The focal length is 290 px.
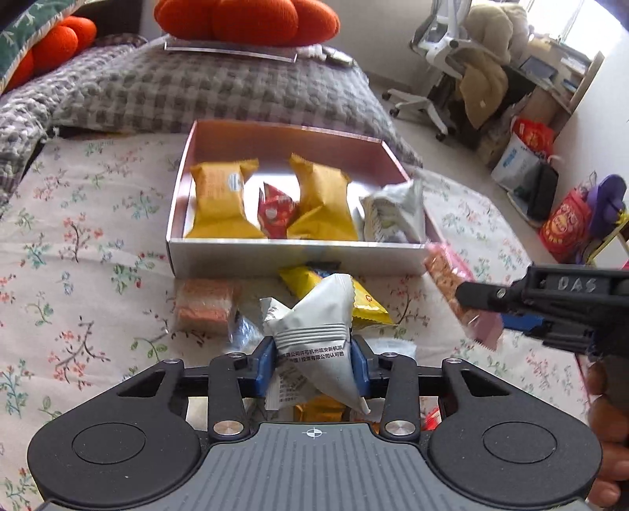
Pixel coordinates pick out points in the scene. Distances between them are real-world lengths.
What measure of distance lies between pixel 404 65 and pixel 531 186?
137.8 centimetres

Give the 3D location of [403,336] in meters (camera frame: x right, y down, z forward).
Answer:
(0.079, 0.058, 0.251)

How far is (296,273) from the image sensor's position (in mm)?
236

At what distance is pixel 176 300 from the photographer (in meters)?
0.19

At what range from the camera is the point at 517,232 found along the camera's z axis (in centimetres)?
118.5

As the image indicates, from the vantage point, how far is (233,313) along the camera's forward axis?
0.21m

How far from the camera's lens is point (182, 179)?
0.24m

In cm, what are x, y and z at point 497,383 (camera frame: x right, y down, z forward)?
(5.6, 3.4, 7.3)

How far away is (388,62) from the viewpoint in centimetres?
182.2

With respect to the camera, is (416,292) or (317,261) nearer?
(317,261)

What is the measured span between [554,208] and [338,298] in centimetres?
182.0

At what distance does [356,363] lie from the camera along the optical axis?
11.3 cm

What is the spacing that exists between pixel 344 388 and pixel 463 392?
5.5 cm

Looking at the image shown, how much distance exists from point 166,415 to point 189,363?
5.60 inches

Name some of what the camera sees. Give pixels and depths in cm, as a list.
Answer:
- yellow biscuit bag [365, 307]: 20.7 cm
- open box [291, 258]: 23.2 cm
- silver-white bag [393, 214]: 27.9 cm
- orange wafer block [205, 304]: 19.9 cm
- small red packet [274, 210]: 25.4 cm
- white pouch [318, 334]: 12.6 cm

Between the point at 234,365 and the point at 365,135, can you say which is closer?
the point at 234,365

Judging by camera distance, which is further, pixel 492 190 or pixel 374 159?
pixel 492 190

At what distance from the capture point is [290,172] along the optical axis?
34.7cm
